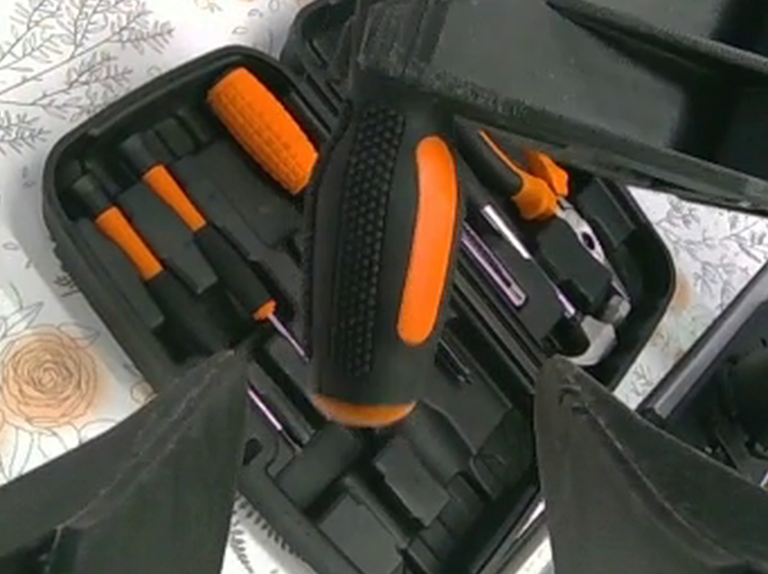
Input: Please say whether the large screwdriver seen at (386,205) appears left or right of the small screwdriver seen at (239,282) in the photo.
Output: right
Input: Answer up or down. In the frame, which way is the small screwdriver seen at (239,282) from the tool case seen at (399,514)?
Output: up
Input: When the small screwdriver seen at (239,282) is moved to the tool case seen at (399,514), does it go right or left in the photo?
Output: right
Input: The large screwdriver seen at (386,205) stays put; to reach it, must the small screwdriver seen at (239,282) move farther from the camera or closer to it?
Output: closer
